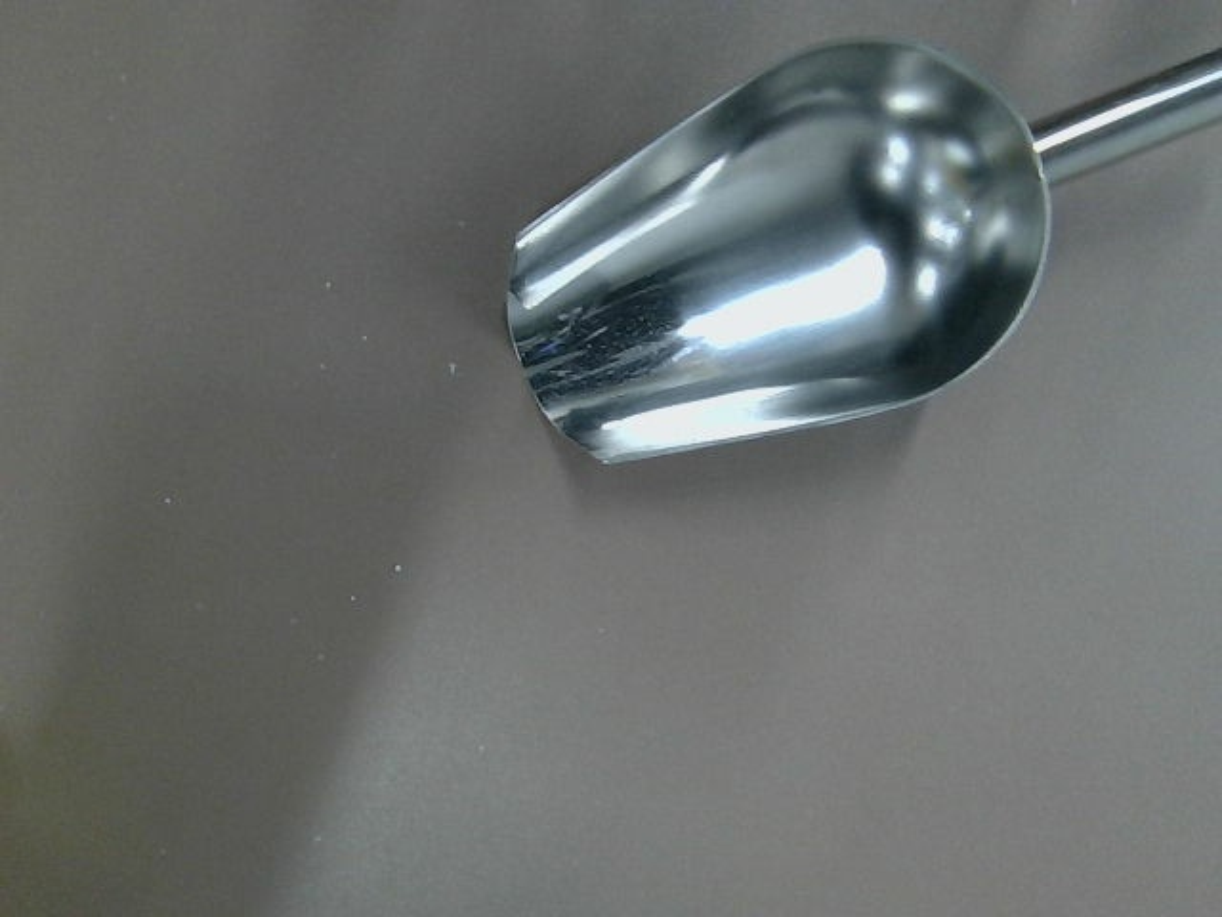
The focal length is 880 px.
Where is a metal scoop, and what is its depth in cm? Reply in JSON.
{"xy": [802, 249], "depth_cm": 25.2}
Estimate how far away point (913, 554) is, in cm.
27.8
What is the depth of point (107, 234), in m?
0.26
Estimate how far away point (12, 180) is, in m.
0.25
